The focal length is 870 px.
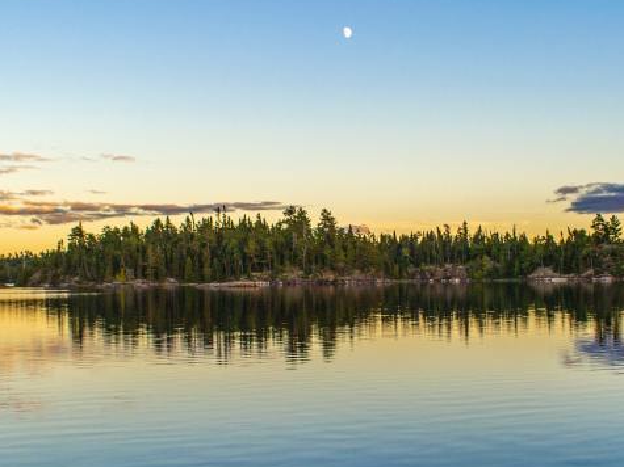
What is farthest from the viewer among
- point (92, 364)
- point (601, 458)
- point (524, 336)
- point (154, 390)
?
point (524, 336)

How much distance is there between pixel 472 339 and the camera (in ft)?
241

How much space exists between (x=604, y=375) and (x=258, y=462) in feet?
83.4

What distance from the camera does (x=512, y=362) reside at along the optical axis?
5456 cm

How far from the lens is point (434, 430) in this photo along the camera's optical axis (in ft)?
107

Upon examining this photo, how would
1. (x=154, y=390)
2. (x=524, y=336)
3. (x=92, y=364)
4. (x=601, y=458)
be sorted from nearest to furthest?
(x=601, y=458), (x=154, y=390), (x=92, y=364), (x=524, y=336)

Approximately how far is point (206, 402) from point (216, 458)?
12084 millimetres

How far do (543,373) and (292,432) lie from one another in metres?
21.2

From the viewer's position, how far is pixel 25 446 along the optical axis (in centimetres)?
3153

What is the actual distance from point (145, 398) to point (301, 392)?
7.62 meters

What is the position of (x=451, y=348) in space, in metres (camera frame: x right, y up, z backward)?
(10.53, -8.72, -65.38)

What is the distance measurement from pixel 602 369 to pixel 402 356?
15078mm

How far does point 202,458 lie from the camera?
28769mm

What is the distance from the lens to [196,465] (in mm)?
27880

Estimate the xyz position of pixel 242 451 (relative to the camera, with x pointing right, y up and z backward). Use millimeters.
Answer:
(-2340, -7416, -29549)

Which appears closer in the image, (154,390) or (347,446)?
(347,446)

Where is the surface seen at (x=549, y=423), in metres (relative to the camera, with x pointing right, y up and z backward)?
(9.26, -7.40, -33.63)

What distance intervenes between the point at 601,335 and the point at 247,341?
30.0 metres

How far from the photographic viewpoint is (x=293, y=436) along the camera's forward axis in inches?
1263

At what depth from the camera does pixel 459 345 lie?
221 ft

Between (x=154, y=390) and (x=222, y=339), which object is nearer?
(x=154, y=390)

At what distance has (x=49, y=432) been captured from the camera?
34411 millimetres
